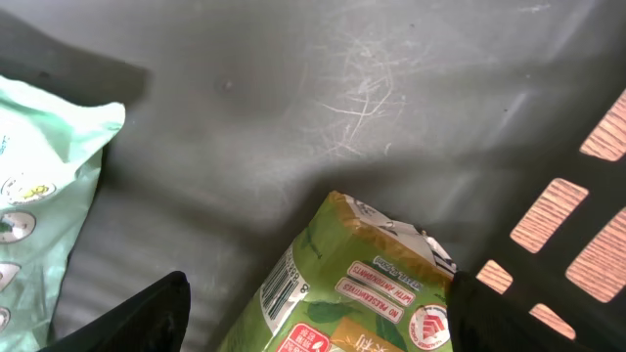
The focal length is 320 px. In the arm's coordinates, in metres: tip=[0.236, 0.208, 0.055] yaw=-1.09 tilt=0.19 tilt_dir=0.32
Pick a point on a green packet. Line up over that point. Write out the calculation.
Green packet: pixel (350, 294)
Spot straight below the gripper: (310, 289)
Error right in the image ~ 0.010 m
Error up in the image ~ 0.005 m
Image right, in the arm's axes = (cos(yaw), sin(yaw)) = (cos(-1.09), sin(-1.09)) = (0.462, -0.887)
Image up, in the arm's axes = (-sin(yaw), cos(yaw)) = (0.887, 0.462)
Move = error right * image right + error up * image up = 0.010 * (0.462, -0.887) + 0.005 * (0.887, 0.462) = (0.009, -0.007) m
New position = tip + move = (0.236, 0.208) + (0.009, -0.007) = (0.245, 0.201) m
Distance to move = sqrt(0.009**2 + (-0.007)**2) = 0.011 m
Lined up to begin with (within 0.02 m)? 0.011 < 0.02, so yes
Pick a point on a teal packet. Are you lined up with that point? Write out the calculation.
Teal packet: pixel (55, 132)
Spot straight below the gripper: (310, 289)
Error right in the image ~ -0.079 m
Error up in the image ~ 0.045 m
Image right, in the arm's axes = (cos(yaw), sin(yaw)) = (cos(-1.09), sin(-1.09)) = (0.462, -0.887)
Image up, in the arm's axes = (-sin(yaw), cos(yaw)) = (0.887, 0.462)
Move = error right * image right + error up * image up = -0.079 * (0.462, -0.887) + 0.045 * (0.887, 0.462) = (0.003, 0.091) m
New position = tip + move = (0.236, 0.208) + (0.003, 0.091) = (0.239, 0.299) m
Distance to move = sqrt(0.003**2 + 0.091**2) = 0.091 m
Lined up (within 0.02 m)? 0.091 >= 0.02, so no
